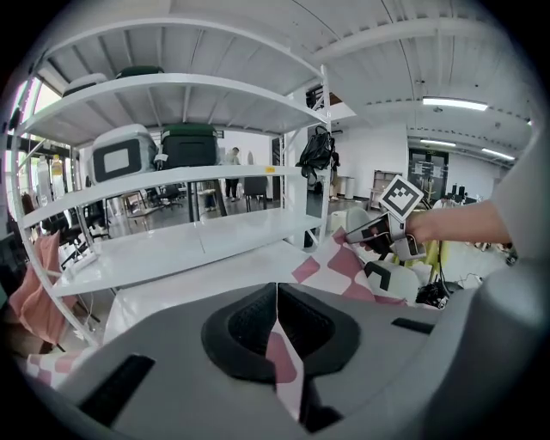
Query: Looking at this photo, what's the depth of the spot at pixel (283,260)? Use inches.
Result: 49.0 in
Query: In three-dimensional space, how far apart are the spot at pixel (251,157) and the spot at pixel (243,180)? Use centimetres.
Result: 217.4 cm
